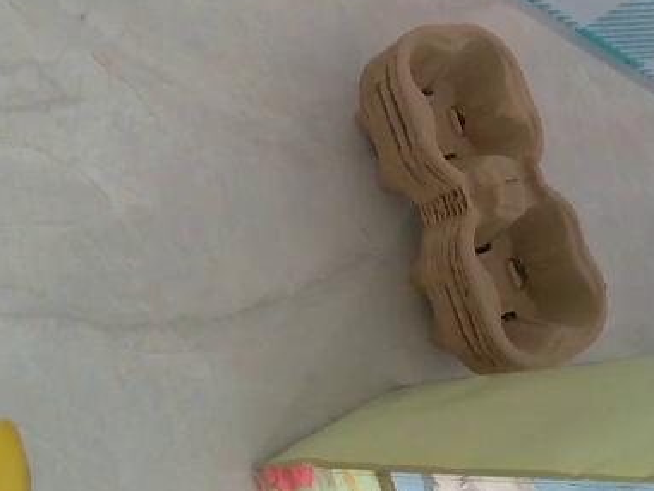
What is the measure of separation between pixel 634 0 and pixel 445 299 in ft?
1.302

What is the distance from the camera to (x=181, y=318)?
36.4 cm

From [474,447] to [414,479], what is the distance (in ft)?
0.090

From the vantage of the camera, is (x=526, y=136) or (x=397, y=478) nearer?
(x=397, y=478)

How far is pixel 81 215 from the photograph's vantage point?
350 millimetres

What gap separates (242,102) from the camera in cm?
41.3

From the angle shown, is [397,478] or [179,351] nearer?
[397,478]

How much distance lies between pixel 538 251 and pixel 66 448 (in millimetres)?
292

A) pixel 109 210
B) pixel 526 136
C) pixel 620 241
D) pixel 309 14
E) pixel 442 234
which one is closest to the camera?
pixel 109 210

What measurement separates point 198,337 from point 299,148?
0.444 ft

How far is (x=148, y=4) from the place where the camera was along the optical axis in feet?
1.298

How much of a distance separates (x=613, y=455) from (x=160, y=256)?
25.2 centimetres

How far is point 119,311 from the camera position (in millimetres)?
349

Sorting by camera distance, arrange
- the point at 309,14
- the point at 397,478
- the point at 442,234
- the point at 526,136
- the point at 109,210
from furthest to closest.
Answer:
the point at 309,14 → the point at 526,136 → the point at 442,234 → the point at 109,210 → the point at 397,478

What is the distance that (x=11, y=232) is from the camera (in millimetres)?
332

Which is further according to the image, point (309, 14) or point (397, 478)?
point (309, 14)

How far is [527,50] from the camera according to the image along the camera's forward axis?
569 mm

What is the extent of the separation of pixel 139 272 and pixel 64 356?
0.181 feet

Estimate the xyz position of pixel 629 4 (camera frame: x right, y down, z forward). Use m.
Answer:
(0.284, -0.226, 0.604)

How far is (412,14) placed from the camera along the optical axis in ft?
1.664

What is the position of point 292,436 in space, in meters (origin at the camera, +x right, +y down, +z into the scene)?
(-0.018, 0.105, 0.380)

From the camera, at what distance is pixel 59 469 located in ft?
1.048

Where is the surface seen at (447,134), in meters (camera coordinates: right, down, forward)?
(0.080, -0.073, 0.440)
